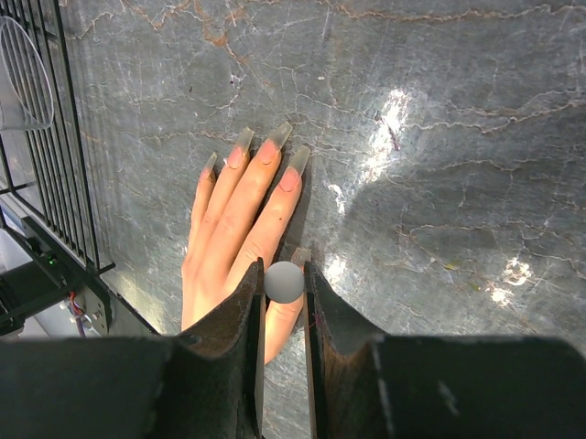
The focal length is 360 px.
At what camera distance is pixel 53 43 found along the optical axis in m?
0.250

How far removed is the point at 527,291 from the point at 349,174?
3.27 inches

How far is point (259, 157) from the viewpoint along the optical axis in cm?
17.4

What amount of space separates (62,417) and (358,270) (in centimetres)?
15.6

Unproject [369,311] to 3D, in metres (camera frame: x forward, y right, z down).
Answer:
(0.184, 0.040, 0.047)

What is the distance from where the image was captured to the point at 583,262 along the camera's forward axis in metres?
0.119

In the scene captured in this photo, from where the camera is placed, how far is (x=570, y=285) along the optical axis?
12.4 centimetres

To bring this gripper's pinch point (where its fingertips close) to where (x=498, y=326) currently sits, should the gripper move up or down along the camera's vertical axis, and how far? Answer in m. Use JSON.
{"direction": "down", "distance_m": 0.022}

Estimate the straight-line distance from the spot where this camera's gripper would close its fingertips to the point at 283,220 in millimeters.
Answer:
35

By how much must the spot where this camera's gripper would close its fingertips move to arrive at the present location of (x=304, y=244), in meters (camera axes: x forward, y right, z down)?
(0.044, 0.009, -0.008)

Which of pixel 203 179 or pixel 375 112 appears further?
pixel 203 179

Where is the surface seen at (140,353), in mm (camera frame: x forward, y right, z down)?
(34, -14, 13)

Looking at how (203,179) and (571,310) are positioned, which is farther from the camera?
(203,179)

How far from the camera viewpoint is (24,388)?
0.032 meters

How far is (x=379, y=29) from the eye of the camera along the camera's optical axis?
12.9 centimetres

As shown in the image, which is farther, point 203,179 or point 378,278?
point 203,179

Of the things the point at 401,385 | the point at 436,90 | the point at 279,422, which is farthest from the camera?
the point at 279,422

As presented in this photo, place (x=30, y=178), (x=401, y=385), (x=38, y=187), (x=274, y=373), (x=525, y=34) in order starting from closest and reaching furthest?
(x=401, y=385), (x=525, y=34), (x=274, y=373), (x=38, y=187), (x=30, y=178)

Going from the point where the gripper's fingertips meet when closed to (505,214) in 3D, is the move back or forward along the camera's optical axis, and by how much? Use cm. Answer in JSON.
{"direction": "back", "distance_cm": 2.2}

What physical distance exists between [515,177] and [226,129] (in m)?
0.139

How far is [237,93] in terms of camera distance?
7.11 inches

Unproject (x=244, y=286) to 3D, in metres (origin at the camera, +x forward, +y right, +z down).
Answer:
(0.114, -0.015, 0.021)

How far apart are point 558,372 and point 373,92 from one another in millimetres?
124

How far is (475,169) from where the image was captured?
0.419ft

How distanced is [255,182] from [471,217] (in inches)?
3.88

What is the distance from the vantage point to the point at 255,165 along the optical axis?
17.7 centimetres

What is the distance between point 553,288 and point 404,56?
9.9cm
